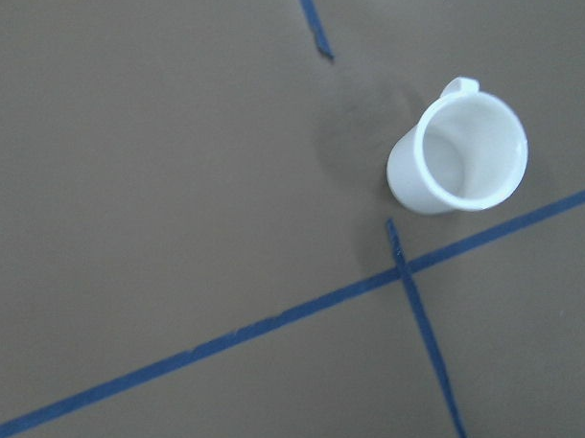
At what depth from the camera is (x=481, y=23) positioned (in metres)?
0.36

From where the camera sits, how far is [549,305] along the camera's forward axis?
33.7 centimetres

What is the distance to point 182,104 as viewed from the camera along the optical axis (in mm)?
324

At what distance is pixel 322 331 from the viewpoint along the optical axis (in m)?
0.31

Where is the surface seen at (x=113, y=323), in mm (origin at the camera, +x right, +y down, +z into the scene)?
(-120, 70, 298)

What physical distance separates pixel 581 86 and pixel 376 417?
0.31 meters

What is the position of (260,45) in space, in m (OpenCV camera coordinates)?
(-0.024, -0.131, 0.338)

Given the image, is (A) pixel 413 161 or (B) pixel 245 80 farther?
(B) pixel 245 80

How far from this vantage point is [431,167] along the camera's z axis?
1.095 feet

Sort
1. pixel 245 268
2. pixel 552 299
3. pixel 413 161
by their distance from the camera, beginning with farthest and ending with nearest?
pixel 552 299 → pixel 245 268 → pixel 413 161

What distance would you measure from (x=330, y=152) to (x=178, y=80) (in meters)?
0.12

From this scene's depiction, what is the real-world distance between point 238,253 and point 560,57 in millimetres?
308

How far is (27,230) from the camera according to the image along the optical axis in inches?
11.77

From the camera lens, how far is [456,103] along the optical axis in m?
0.29

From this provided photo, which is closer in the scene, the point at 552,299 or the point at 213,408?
the point at 213,408

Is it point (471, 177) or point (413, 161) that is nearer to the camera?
point (413, 161)

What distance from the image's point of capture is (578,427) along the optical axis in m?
0.33

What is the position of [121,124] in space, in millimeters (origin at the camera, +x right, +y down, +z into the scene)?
(-122, -67, 316)

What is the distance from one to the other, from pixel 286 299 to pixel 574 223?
234mm

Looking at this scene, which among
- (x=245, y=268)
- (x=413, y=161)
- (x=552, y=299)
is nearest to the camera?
(x=413, y=161)

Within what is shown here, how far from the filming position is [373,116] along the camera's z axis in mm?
341

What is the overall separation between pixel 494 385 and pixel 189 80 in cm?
31.4

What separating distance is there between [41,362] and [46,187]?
117mm
